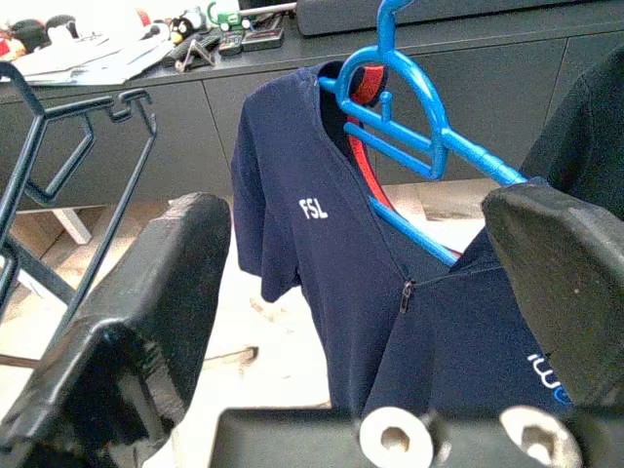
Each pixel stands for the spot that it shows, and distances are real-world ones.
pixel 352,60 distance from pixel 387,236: 12.1 cm.
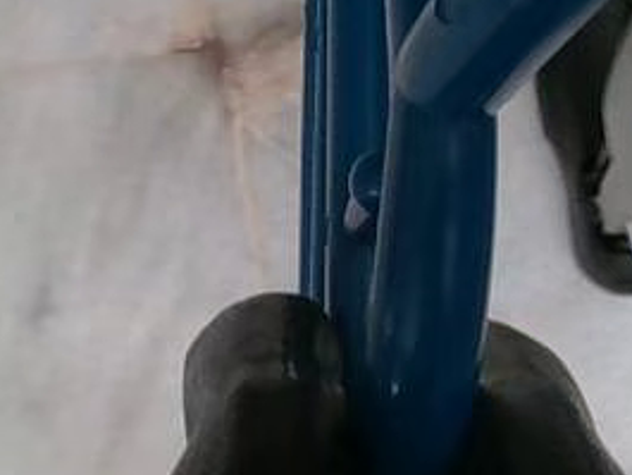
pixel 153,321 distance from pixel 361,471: 60.9 cm.
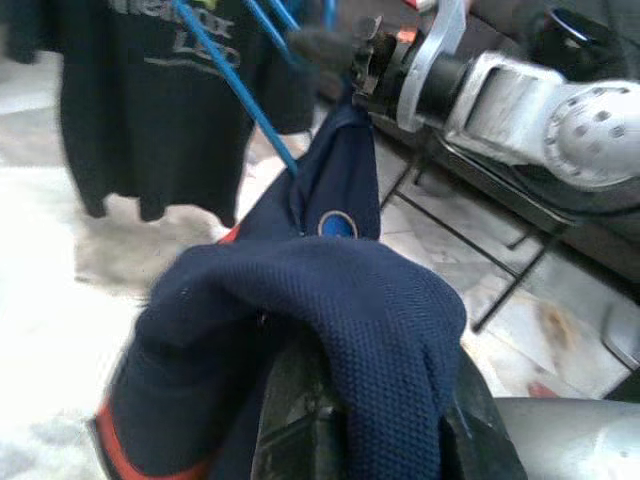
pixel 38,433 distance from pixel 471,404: 89.1 cm.
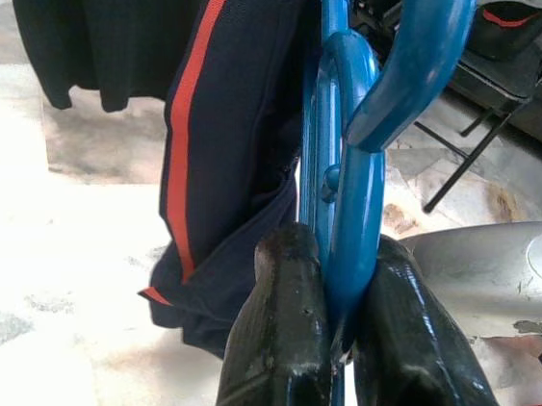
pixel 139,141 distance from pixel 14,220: 33.5 cm.
